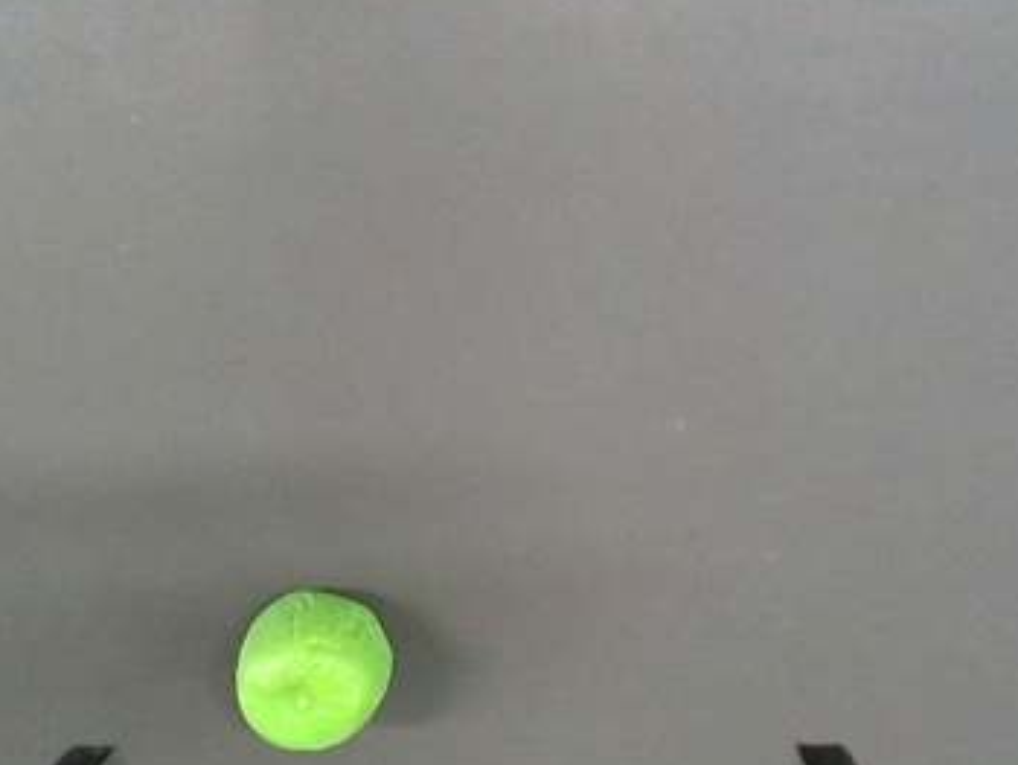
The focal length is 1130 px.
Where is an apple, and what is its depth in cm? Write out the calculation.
Position in the image: (315, 670)
Edge pixels: (314, 591), (314, 751)
Size in pixels = 751 - 591 = 160 px
Real size ≈ 7.8 cm
Distance = focal length × real size / size in pixels = 1130 × 7.8 / 160 = 55.1 cm
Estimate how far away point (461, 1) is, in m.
0.527
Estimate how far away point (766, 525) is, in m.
0.584
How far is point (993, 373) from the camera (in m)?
0.564
